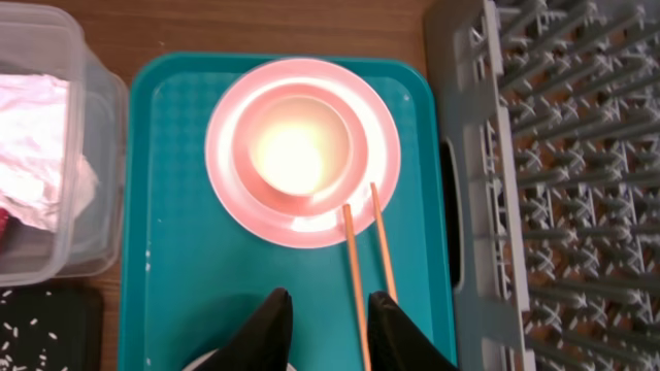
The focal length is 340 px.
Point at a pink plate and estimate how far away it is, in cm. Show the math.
Location: (305, 227)
Endpoints: (234, 84), (372, 221)
Size in the image = sqrt((372 - 234)^2 + (221 - 84)^2) = 194 px
Actual size: about 18.7 cm
Depth = focal length * actual size / size in the image = 340 * 18.7 / 194 = 32.8 cm
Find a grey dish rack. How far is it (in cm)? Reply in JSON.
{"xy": [543, 70], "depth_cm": 37.8}
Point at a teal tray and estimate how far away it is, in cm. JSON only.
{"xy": [202, 269], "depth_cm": 31.2}
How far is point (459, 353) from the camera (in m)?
0.323
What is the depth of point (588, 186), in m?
0.369
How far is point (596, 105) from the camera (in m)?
0.381
